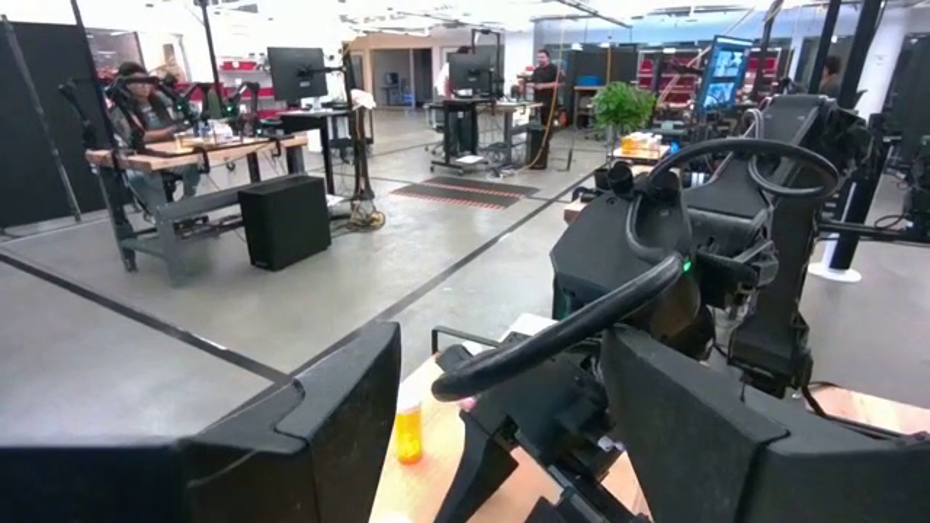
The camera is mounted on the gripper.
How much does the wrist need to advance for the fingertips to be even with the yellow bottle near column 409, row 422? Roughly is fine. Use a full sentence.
For the fingertips to be even with the yellow bottle near column 409, row 422, the arm must advance 0.22 meters.

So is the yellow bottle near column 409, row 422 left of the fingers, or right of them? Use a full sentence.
Relative to the gripper, the yellow bottle near column 409, row 422 is on the left.

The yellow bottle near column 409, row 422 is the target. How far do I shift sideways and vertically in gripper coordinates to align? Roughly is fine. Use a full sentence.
The in-plane displacement from the gripper axis to the yellow bottle near column 409, row 422 amounts to 0.06 meters to the left and 0.20 meters down.

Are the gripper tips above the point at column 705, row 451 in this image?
Yes.

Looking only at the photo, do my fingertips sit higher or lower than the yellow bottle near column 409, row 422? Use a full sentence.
In the photo, the fingertips appear higher than the yellow bottle near column 409, row 422.

